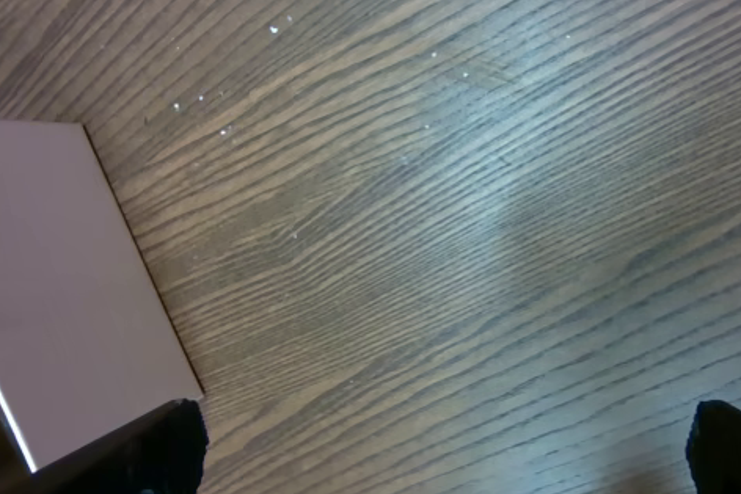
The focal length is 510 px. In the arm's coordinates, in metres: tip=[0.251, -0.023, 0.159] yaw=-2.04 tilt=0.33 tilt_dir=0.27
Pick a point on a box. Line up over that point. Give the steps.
Box: pixel (52, 276)
Going straight down, the gripper lands at: (517, 252)
Error right in the image ≈ -0.230 m
Error up in the image ≈ -0.015 m
Image right, in the arm's axes = (cos(yaw), sin(yaw)) = (cos(-2.04), sin(-2.04)) = (-0.452, -0.892)
Image up, in the arm's axes = (-sin(yaw), cos(yaw)) = (0.892, -0.452)
Move = error right · image right + error up · image up = -0.230 · (-0.452, -0.892) + (-0.015) · (0.892, -0.452) = (0.091, 0.212) m
New position = tip + move = (0.251, -0.023) + (0.091, 0.212) = (0.342, 0.189) m
Distance to move = √(0.091² + 0.212²) = 0.231 m
Lined up to begin with (within 0.02 m)? 0.231 ≥ 0.02, so no
